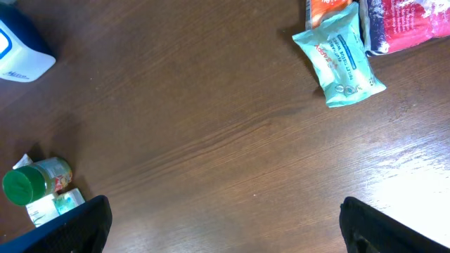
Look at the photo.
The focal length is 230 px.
Without any mirroring error, which side of the gripper does the pale green pouch show up on in the camera image, left or right?
A: right B: left
-> A
After rotating this photo by 180 degrees, is the green-lidded jar to the left or right of the pale green pouch?
A: right B: left
-> A
Seen from the wrist camera, if a straight sideways move brings the gripper against the green-lidded jar, which side of the green-lidded jar, left or right, stays untouched?
A: right B: left
-> B
Ranking the objects by how close they appear to the image's bottom edge, closest first, does the pale green pouch rank above the green-lidded jar?
A: yes B: no
-> B
